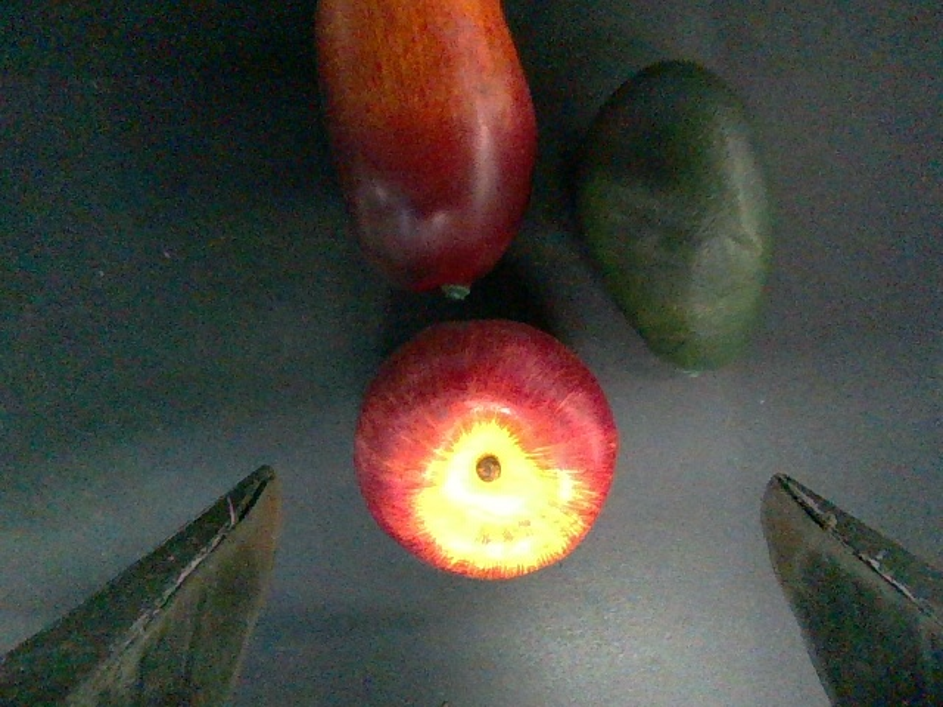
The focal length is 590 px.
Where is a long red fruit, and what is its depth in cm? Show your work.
Location: (428, 133)
Endpoints: (330, 145), (535, 145)
Size in pixels = 535 - 330 = 205 px
Real size ≈ 6.0 cm
Depth = focal length * real size / size in pixels = 590 * 6.0 / 205 = 17.3 cm
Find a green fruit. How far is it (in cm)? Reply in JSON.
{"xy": [678, 206], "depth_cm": 16.3}
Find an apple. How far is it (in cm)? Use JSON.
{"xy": [486, 464], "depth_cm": 15.1}
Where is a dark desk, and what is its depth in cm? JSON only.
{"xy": [133, 295], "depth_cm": 21.2}
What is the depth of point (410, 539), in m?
0.156
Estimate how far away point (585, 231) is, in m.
0.188
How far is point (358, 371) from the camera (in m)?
0.217
